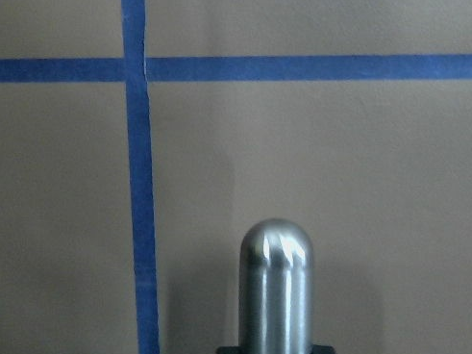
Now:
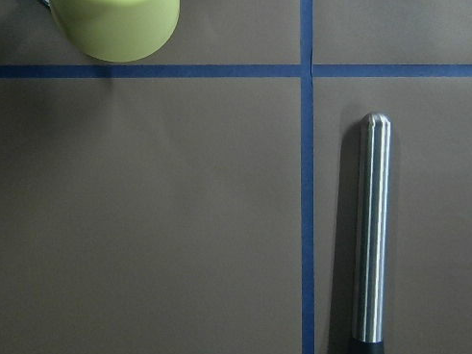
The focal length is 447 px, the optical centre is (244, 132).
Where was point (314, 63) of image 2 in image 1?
[150, 54]
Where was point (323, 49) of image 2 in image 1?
[166, 29]
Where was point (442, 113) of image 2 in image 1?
[405, 153]
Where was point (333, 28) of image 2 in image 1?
out of view
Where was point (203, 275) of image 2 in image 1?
out of view
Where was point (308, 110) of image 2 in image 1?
[141, 144]
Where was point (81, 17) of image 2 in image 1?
out of view
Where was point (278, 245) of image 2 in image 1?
out of view
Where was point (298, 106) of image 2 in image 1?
[123, 137]
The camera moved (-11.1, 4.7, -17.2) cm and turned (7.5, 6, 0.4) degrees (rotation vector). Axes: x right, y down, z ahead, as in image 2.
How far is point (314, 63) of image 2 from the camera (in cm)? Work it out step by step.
Same point in image 1: (150, 54)
Lens distortion: small
Corrected for the turn = (150, 54) rotated by (-7.5, -6, -0.4) degrees = (101, 113)
Parallax in x = 101 − 314 = -213 px
Pixels from centre = 101 − 244 = -143 px
Depth = (focal length × move right − pixels from centre × move ahead) / parallax = (447 × (-11.1) − (-143) × (-17.2)) / (-213) = (-4961.7 − 2459.6) / (-213) = -7421.3 / (-213) = 34.8 cm
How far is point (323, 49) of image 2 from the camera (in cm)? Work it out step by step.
Same point in image 1: (166, 29)
Lens distortion: small
Corrected for the turn = (166, 29) rotated by (-7.5, -6, -0.4) degrees = (118, 88)
Parallax in x = 118 − 323 = -205 px
Pixels from centre = 118 − 244 = -126 px
Depth = (focal length × move right − pixels from centre × move ahead) / parallax = (447 × (-11.1) − (-126) × (-17.2)) / (-205) = (-4961.7 − 2167.2) / (-205) = -7128.9 / (-205) = 34.8 cm
